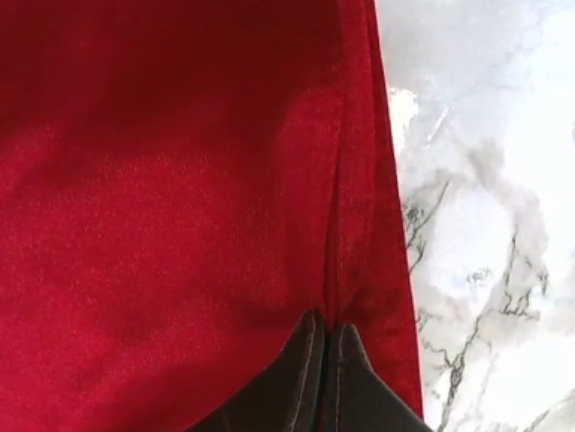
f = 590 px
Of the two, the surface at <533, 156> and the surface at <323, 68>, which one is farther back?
It's the surface at <533, 156>.
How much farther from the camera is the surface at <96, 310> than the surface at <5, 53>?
Around 2.5 cm deeper.
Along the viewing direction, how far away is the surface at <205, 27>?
Its depth is about 12.9 cm.
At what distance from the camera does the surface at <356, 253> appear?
Around 14.7 cm.
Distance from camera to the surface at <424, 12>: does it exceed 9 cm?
Yes.
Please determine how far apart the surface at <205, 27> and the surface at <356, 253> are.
Roughly 6.2 cm in a straight line.
